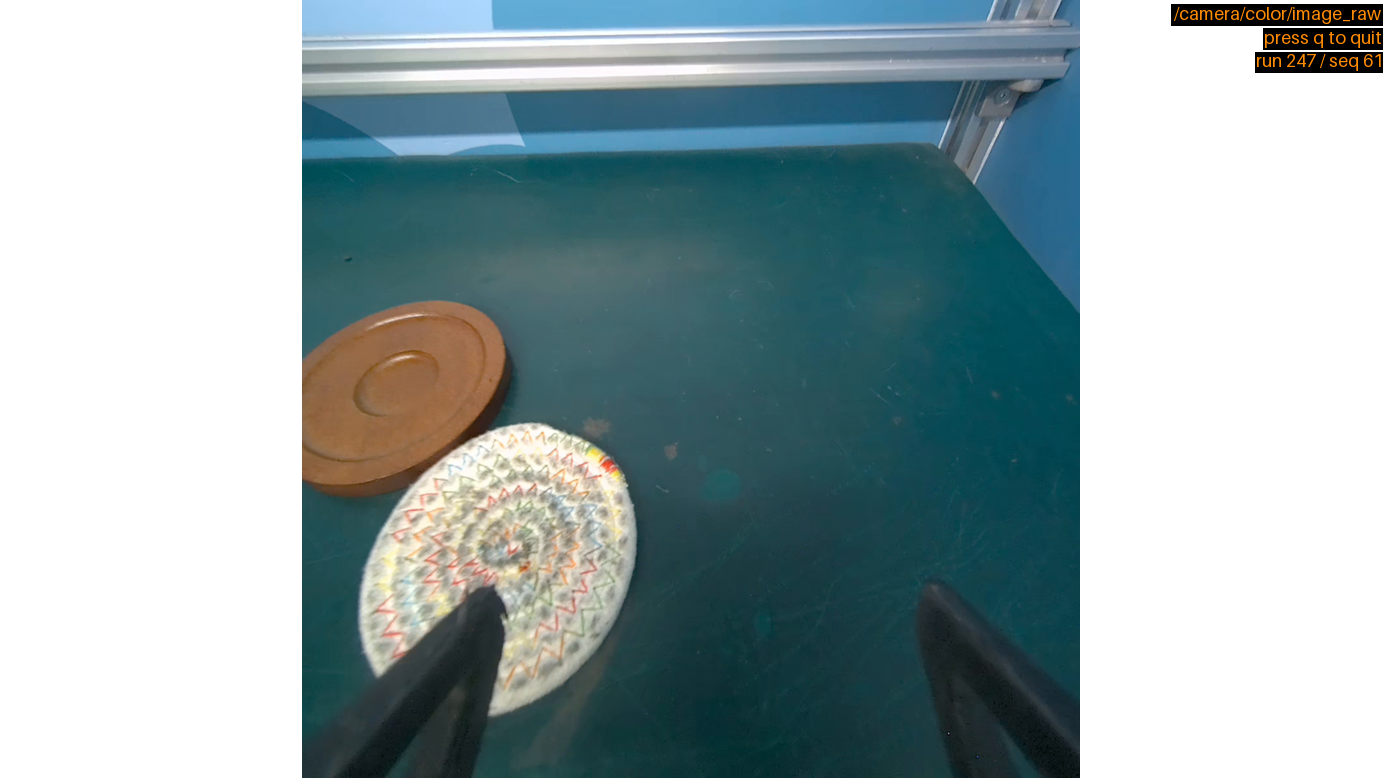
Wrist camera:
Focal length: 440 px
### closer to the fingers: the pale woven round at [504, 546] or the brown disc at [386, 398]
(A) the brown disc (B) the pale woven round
(B)

